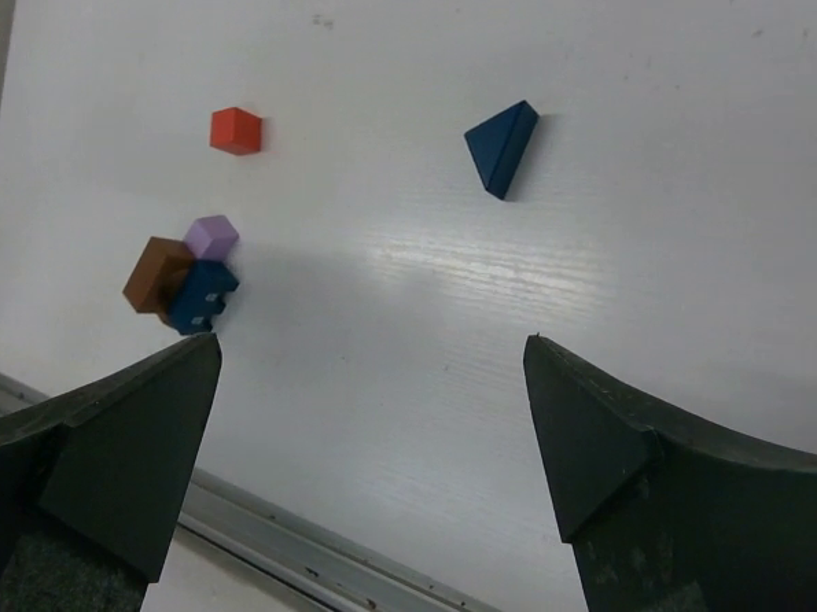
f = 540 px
Would denying that the brown block @ (162, 268) is to the left of the dark blue triangular block @ (497, 142) be a mistake?

yes

Scanning the photo from left to right, which object comes up first: the dark blue triangular block @ (497, 142) or the brown block @ (162, 268)?

the brown block

Compared with the spot now at the image centre, does the red block @ (235, 131) slip out of the picture earlier or later when the camera turns left?

later

With y measured upward from the image's bottom edge, which of the brown block @ (162, 268) or the dark blue triangular block @ (497, 142) comes first when sorting by y ascending?

the brown block

